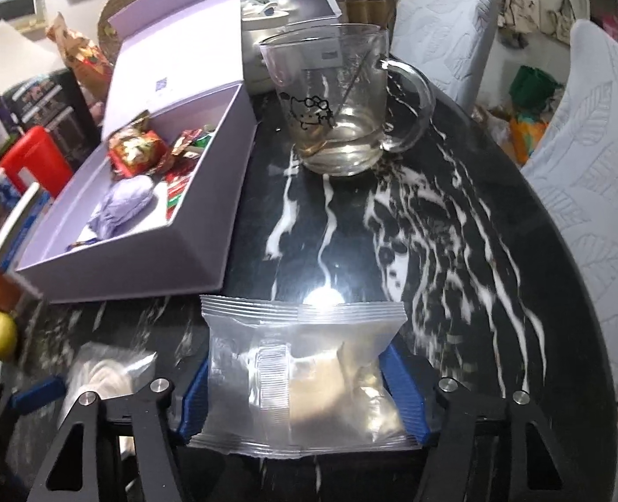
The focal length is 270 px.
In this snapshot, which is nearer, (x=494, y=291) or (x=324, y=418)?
(x=324, y=418)

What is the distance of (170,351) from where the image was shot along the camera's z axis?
0.138m

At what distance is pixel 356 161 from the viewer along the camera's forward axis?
0.192m

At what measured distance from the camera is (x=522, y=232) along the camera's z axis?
14.4 centimetres

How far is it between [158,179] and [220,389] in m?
0.250

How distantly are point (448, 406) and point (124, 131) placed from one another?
37.1 centimetres

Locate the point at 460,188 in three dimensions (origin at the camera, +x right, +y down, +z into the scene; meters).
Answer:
(0.114, -0.048, 0.177)

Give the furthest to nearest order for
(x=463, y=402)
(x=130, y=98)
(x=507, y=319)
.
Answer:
(x=130, y=98), (x=507, y=319), (x=463, y=402)

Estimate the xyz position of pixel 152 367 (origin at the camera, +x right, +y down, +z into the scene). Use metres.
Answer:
(-0.094, 0.070, 0.132)

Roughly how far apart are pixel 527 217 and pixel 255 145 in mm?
256

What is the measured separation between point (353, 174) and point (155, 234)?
0.486 feet

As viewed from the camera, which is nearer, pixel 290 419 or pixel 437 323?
pixel 290 419

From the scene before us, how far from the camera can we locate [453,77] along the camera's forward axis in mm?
395

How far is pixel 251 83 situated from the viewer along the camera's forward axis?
1.104ft

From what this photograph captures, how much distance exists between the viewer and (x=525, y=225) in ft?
0.480

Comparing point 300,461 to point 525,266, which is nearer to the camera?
point 300,461

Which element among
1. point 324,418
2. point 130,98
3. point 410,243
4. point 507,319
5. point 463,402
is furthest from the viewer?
point 130,98

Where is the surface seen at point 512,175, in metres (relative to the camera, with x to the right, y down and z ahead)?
(0.176, -0.066, 0.178)

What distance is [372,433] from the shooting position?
81 mm

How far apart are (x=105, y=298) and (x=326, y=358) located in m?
0.189

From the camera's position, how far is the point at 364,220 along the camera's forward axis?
17.3 centimetres

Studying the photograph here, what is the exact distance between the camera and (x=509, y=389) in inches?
3.62

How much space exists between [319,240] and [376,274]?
1.68 inches
